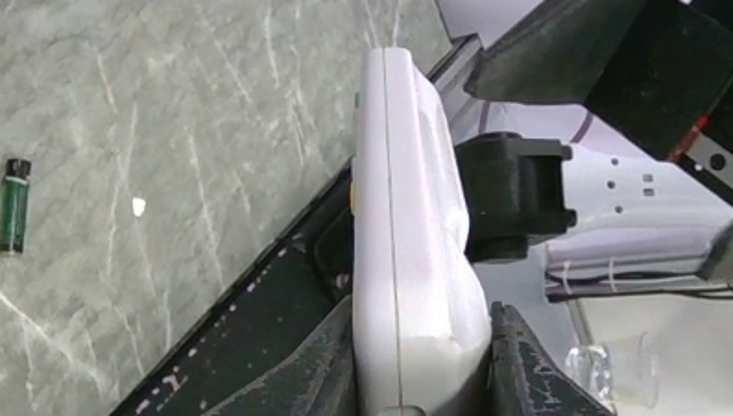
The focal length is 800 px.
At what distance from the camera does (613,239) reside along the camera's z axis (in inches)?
35.09

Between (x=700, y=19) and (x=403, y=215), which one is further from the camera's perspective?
(x=700, y=19)

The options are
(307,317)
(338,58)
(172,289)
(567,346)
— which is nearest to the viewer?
(172,289)

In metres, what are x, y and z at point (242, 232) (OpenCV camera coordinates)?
(-0.074, 0.015, 0.504)

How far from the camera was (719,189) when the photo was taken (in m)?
0.266

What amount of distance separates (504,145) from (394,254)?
1.359 feet

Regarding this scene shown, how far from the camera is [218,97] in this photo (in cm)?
50.1

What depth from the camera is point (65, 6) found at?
16.49 inches

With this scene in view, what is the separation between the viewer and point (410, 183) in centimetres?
14.1

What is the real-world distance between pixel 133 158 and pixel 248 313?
0.117 metres

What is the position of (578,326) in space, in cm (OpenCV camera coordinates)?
(27.1, 15.0, 98.6)

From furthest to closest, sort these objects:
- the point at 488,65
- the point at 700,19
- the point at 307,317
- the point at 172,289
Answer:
1. the point at 307,317
2. the point at 172,289
3. the point at 700,19
4. the point at 488,65

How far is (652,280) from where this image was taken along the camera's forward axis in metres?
0.855

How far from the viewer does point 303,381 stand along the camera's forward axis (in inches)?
4.04

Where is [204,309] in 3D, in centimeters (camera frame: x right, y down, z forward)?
(-9.1, 5.8, 46.8)

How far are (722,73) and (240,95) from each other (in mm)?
331

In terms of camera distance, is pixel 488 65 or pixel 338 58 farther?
pixel 338 58

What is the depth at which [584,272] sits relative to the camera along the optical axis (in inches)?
35.23

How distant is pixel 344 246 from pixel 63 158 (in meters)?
0.220

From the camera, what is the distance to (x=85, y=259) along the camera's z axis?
40.9 centimetres

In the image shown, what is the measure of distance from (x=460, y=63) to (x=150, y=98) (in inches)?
16.11

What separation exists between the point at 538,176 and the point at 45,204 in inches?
11.73

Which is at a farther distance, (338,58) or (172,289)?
(338,58)
